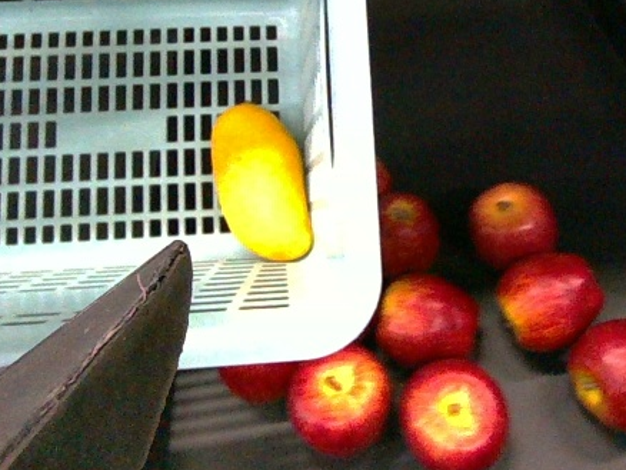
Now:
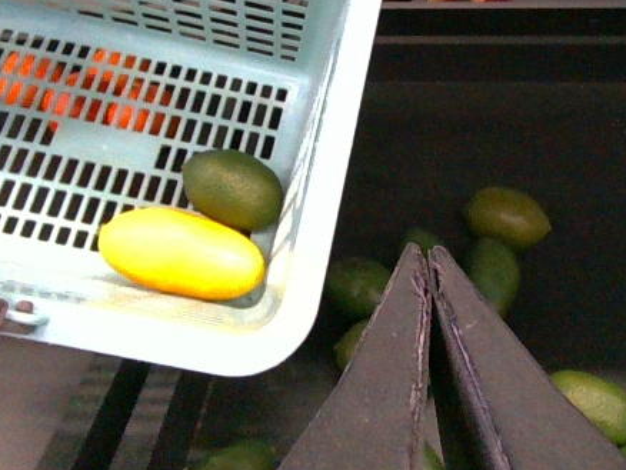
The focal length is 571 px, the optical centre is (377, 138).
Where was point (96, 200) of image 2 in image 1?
[121, 189]
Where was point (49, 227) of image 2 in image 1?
[86, 227]
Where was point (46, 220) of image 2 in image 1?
[80, 221]
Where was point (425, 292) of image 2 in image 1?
on the gripper
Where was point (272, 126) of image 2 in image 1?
[271, 68]
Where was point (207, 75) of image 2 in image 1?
[189, 31]
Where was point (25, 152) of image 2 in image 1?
[34, 159]
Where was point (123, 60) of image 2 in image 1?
[98, 38]
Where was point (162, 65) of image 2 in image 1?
[139, 32]
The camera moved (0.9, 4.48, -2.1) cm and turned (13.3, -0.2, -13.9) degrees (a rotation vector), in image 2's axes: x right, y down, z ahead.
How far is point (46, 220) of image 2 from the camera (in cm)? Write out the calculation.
In image 1: (80, 221)
Lens distortion: small
Corrected for the turn = (80, 221) rotated by (-13.3, 0.2, 13.9) degrees = (40, 282)
Parallax in y = 282 - 220 = 62 px
Pixels from centre = 282 - 138 = 144 px
Depth = (focal length × move down - pixels from centre × move ahead) / parallax = (571 × 4.48 - 144 × (-2.1)) / 62 = (2558.08 - (-302.4)) / 62 = 2860.48 / 62 = 46.1 cm
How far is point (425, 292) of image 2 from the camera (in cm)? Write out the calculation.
In image 1: it moves with the camera, so can't triangulate
Estimated depth ≈ 8.4 cm
